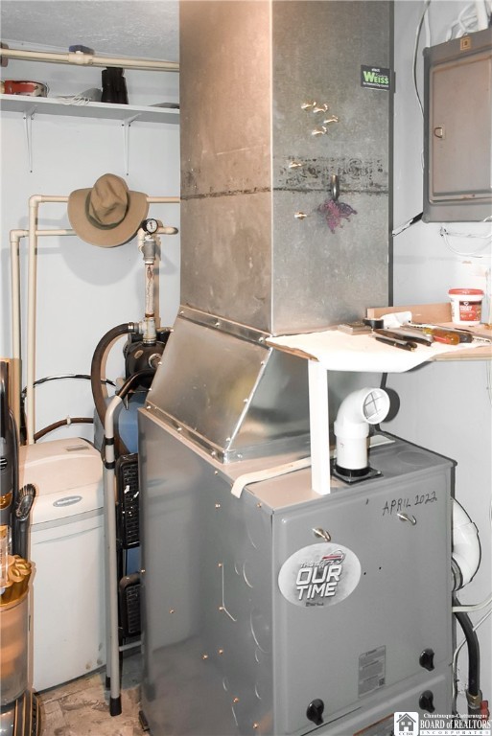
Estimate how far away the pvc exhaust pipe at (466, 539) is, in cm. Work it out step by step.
Edge pixels: (456, 500), (455, 591)
True size ≈ 23.2 cm
Size in the image = √((456 − 455)² + (591 − 500)²) = 91 px
Focal length ≈ 550 px
Distance from the camera = focal length × true size / size in the image = 550 × 23.2 / 91 = 140.2 cm
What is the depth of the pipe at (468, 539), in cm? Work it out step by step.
Edge pixels: (455, 499), (455, 591)
True size ≈ 23.4 cm
Size in the image = 591 − 499 = 92 px
Distance from the camera = focal length × true size / size in the image = 550 × 23.4 / 92 = 139.9 cm
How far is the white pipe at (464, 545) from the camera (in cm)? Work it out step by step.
Edge pixels: (456, 499), (456, 591)
True size ≈ 23.2 cm
Size in the image = 591 − 499 = 92 px
Distance from the camera = focal length × true size / size in the image = 550 × 23.2 / 92 = 138.7 cm
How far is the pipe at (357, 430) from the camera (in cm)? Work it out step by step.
Edge pixels: (372, 388), (341, 469)
True size ≈ 17.3 cm
Size in the image = √((372 − 341)² + (469 − 388)²) = 87 px
Distance from the camera = focal length × true size / size in the image = 550 × 17.3 / 87 = 109.4 cm
